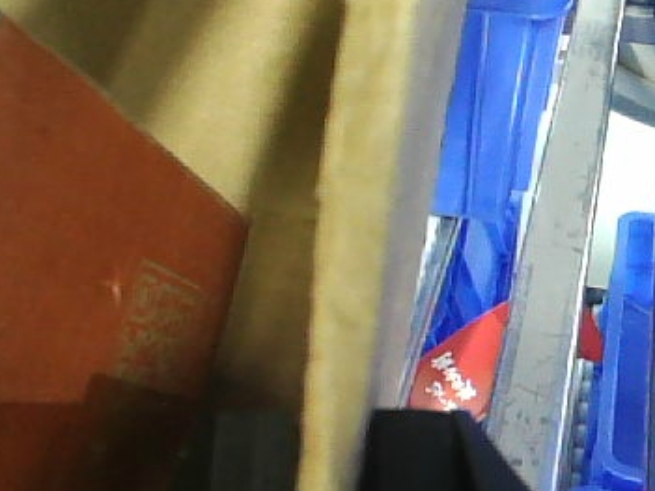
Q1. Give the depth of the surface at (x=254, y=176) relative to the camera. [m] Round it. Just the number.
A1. 0.27

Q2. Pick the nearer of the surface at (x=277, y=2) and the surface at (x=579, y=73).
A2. surface at (x=277, y=2)

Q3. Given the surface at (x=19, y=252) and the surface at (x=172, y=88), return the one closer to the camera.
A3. surface at (x=19, y=252)

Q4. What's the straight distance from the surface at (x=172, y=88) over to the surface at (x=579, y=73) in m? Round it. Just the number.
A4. 0.40

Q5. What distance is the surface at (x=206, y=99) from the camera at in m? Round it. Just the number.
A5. 0.28

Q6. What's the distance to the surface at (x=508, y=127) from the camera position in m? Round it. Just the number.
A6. 0.57

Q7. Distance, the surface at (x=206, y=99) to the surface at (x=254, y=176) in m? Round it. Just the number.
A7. 0.03

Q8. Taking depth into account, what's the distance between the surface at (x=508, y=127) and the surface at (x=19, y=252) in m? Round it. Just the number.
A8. 0.47

